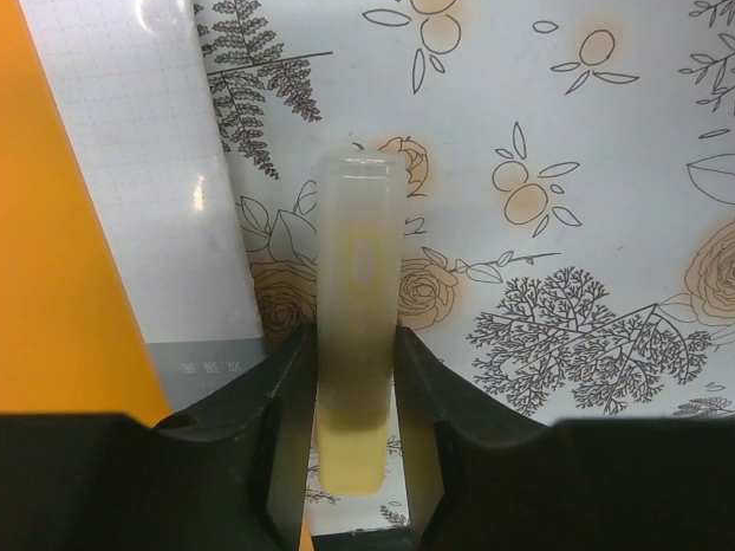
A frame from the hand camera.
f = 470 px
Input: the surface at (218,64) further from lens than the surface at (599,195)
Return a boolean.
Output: False
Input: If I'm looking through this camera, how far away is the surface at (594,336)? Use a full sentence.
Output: The depth of the surface at (594,336) is 0.156 m.
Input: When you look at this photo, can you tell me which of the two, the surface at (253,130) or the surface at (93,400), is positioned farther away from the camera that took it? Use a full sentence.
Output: For the surface at (253,130) versus the surface at (93,400), the deeper object is the surface at (93,400).
